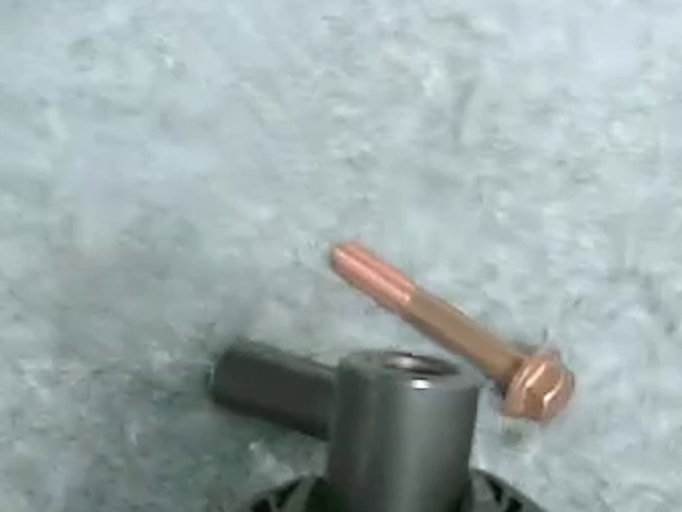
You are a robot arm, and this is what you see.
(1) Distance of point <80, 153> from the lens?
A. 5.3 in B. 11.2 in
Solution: B
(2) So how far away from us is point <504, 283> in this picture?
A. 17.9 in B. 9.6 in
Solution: B
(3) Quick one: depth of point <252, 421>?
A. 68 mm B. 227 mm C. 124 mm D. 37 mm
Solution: B
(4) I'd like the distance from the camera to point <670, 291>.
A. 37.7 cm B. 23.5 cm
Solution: B
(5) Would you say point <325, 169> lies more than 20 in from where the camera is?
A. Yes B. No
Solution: B
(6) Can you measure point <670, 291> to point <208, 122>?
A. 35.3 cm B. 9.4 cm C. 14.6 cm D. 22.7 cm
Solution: C
